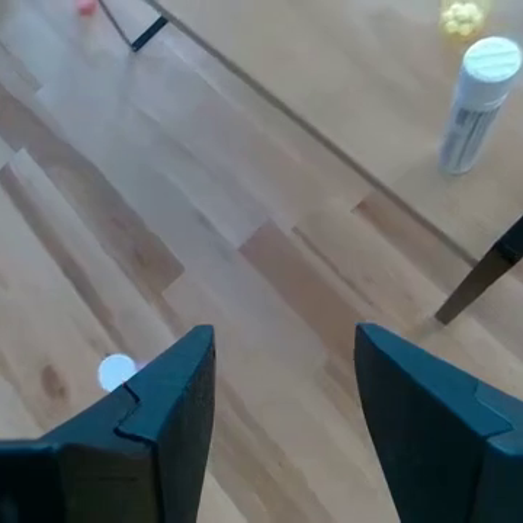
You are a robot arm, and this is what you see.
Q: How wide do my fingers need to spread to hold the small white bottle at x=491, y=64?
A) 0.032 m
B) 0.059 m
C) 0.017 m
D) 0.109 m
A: C
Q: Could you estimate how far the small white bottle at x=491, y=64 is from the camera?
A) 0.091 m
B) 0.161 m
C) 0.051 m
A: B
